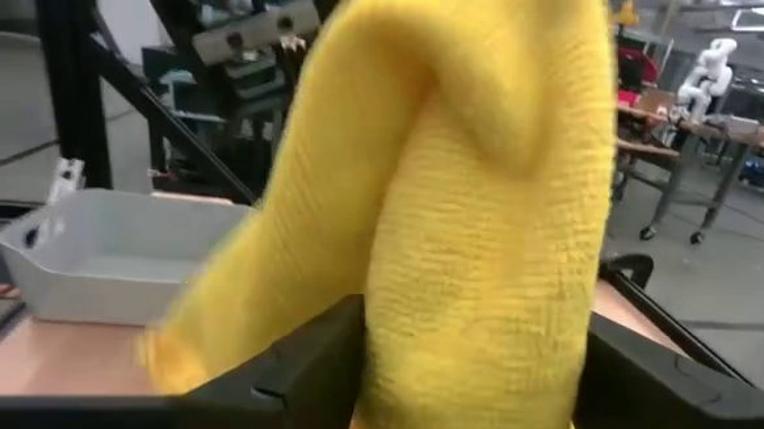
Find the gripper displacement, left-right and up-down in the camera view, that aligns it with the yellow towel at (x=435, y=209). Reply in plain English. Centering the claw on the yellow towel at (x=435, y=209) means moving it 8 millimetres left and 31 millimetres up.
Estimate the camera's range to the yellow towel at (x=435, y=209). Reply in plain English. The yellow towel at (x=435, y=209) appears at a camera distance of 84 millimetres.
